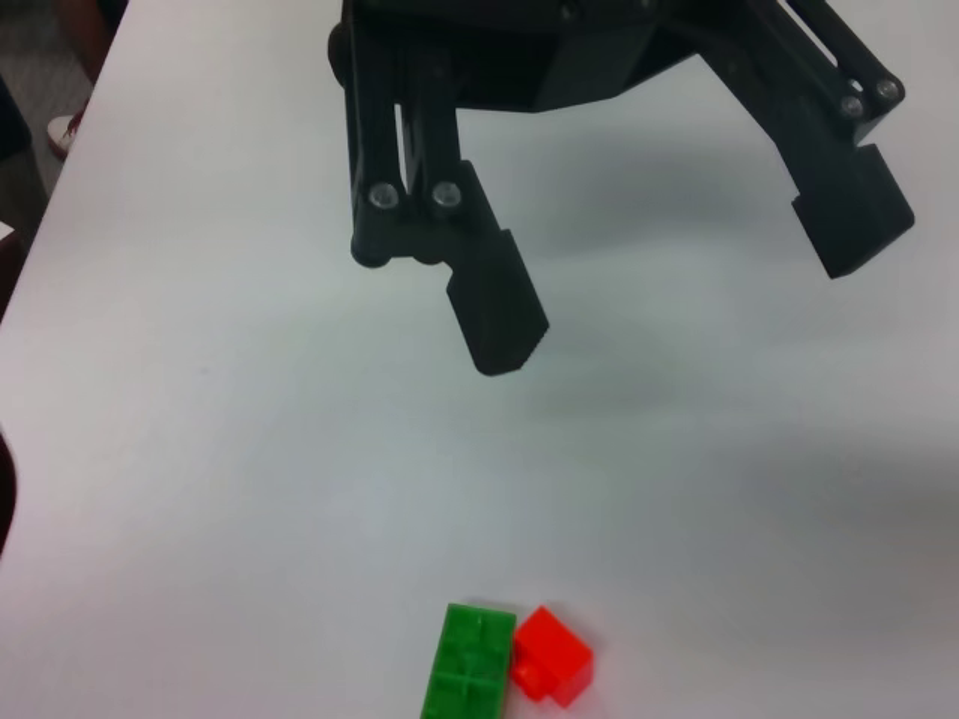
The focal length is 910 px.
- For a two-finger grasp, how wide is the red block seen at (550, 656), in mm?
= 20
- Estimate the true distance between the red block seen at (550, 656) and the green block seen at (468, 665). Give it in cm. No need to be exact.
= 2
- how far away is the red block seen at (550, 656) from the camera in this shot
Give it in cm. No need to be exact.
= 20
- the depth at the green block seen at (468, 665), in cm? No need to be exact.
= 20
